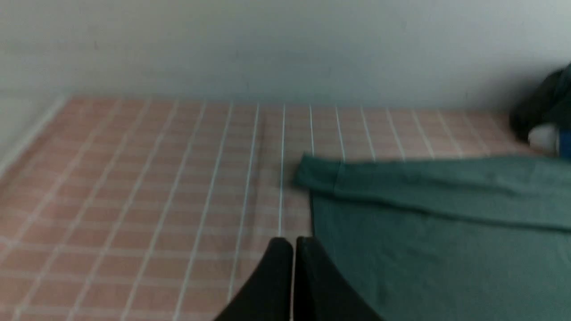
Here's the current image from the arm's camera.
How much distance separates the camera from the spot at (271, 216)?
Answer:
21.3 inches.
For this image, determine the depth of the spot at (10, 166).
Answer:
23.3 inches.
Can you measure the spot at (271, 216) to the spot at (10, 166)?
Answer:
15.4 inches.
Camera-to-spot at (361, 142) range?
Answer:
27.6 inches.
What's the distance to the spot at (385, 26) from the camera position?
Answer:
26.0 inches.
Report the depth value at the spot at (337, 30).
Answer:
26.0 inches.
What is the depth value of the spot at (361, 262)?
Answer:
19.0 inches.
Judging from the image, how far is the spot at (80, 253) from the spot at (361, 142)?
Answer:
18.0 inches.
